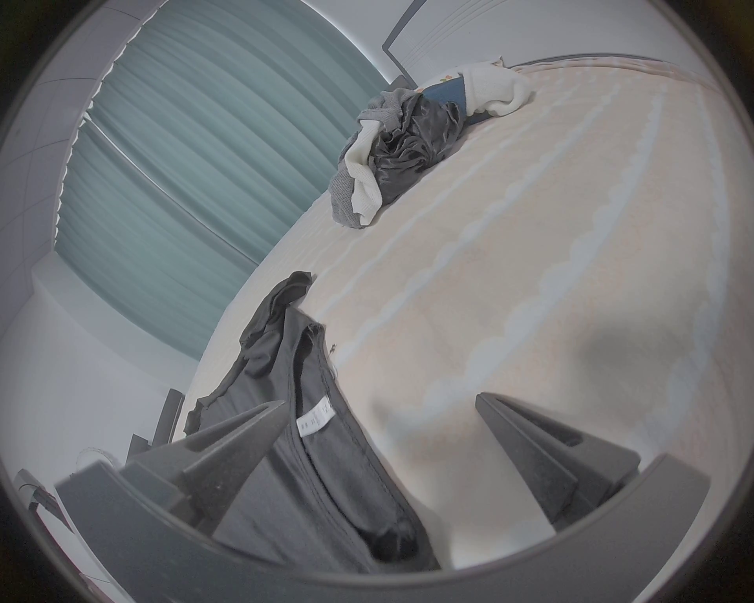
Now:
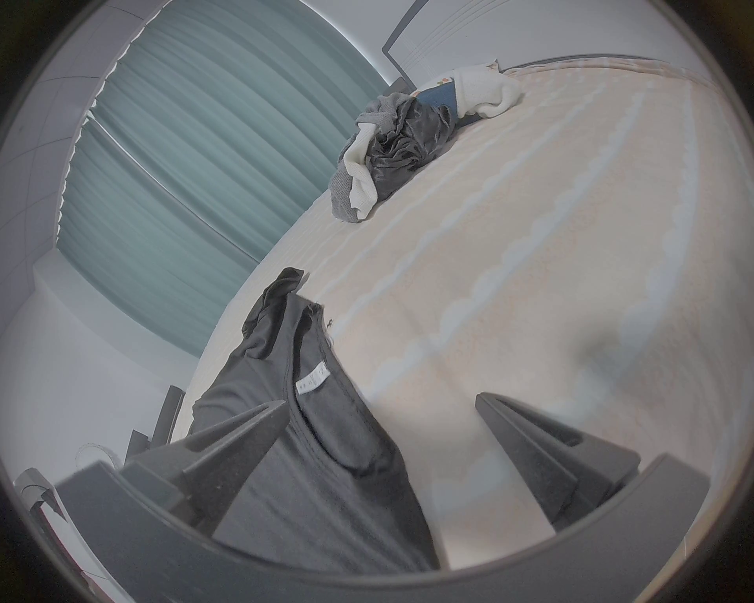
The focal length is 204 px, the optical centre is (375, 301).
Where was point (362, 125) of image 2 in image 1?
[364, 122]
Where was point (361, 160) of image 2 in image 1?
[363, 161]
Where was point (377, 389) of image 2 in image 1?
[392, 438]
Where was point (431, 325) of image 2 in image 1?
[455, 367]
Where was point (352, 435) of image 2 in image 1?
[363, 488]
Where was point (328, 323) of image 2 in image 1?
[330, 348]
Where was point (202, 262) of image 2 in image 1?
[200, 265]
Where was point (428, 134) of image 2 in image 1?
[436, 132]
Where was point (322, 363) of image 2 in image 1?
[325, 398]
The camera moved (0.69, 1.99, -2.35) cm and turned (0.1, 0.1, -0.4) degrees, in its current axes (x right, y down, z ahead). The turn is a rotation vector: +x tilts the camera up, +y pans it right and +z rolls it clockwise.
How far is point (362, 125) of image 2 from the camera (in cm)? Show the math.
In image 1: (364, 122)
Lens distortion: too large to triangulate
Estimated depth ≈ 26.5 cm
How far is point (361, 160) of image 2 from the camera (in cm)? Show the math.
In image 1: (363, 161)
Lens distortion: too large to triangulate
Estimated depth ≈ 26.8 cm
